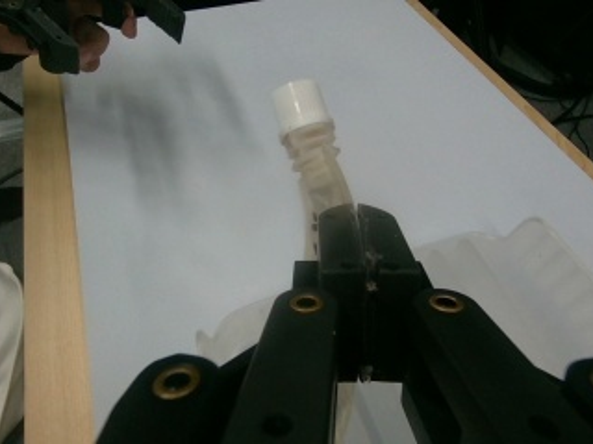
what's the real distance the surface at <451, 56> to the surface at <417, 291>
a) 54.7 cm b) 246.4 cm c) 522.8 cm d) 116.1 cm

a

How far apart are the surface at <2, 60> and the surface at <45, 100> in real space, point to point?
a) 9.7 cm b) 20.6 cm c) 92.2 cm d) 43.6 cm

a

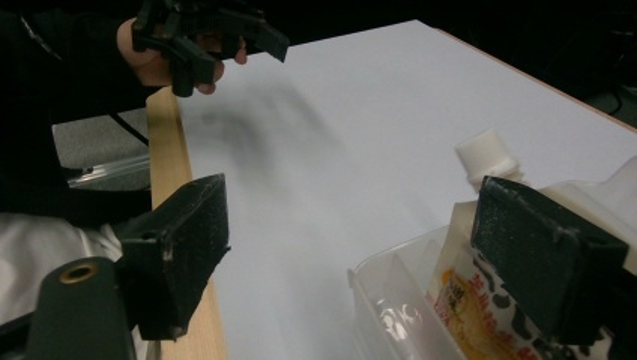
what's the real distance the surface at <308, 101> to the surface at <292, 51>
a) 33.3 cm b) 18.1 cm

b

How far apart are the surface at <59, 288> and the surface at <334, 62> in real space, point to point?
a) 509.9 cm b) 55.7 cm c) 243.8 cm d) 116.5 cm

b

